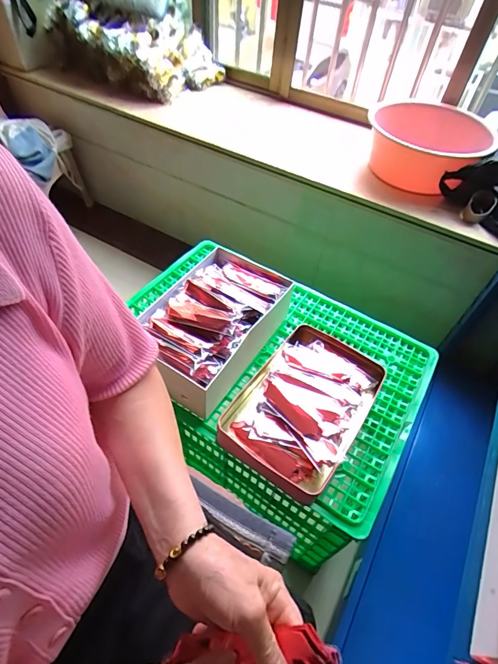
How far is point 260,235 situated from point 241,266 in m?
0.654

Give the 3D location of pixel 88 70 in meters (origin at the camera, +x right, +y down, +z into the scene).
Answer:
(-0.642, -1.048, 1.497)

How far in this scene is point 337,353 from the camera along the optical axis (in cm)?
77.4

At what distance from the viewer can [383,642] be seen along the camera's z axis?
26.98 inches

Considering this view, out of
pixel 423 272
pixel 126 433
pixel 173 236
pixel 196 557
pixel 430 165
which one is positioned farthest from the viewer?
pixel 173 236

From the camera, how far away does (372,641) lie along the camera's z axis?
69.5 centimetres

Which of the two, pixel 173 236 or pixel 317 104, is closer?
pixel 317 104

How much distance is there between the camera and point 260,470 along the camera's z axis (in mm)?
616

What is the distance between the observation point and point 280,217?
130.6 centimetres

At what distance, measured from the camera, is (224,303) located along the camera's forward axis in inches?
28.96

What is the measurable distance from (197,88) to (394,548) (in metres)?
1.775

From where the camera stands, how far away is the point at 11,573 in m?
0.212

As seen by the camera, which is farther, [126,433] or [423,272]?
[423,272]

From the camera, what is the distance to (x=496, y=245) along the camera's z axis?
931 mm

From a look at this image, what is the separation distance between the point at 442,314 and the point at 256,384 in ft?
2.453

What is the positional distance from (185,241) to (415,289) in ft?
3.256

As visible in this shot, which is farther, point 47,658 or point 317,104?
point 317,104

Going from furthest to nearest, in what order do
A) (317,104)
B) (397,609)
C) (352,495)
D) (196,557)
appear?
1. (317,104)
2. (397,609)
3. (352,495)
4. (196,557)

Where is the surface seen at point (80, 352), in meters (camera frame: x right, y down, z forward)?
(-0.123, 0.015, 0.272)

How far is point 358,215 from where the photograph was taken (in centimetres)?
110.6

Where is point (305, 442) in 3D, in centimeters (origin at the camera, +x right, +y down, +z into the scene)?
(9.4, 18.5, 62.4)

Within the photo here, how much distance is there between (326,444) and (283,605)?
1.134 ft

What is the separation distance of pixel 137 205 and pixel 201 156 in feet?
1.613
